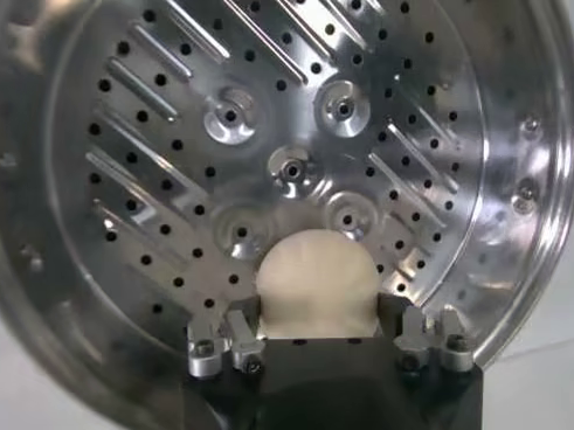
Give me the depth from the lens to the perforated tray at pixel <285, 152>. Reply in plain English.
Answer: It's about 248 millimetres away.
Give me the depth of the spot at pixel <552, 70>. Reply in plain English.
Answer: It's about 202 millimetres away.
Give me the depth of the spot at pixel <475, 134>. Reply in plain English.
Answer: It's about 268 millimetres away.
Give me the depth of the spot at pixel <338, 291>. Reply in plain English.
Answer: It's about 219 millimetres away.
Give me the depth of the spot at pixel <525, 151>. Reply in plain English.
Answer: It's about 237 millimetres away.
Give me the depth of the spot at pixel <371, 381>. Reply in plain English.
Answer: It's about 133 millimetres away.
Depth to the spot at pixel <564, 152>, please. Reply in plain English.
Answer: Somewhere near 210 millimetres.
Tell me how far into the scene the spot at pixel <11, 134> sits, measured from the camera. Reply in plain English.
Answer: The spot at pixel <11, 134> sits about 184 millimetres away.
